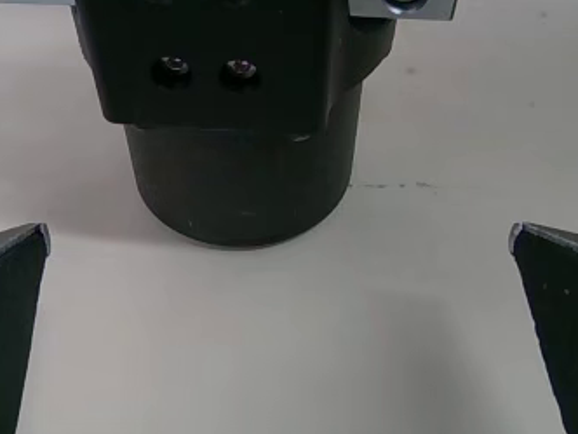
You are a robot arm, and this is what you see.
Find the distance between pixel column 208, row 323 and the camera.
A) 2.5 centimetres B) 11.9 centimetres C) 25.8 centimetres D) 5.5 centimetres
B
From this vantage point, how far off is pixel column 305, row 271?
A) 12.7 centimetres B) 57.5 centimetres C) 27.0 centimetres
A
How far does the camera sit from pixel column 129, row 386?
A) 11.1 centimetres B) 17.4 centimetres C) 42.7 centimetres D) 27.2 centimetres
A
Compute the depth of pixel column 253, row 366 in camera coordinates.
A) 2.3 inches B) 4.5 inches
B
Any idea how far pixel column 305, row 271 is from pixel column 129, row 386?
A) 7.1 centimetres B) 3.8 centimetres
B
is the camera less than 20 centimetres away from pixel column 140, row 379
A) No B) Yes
B
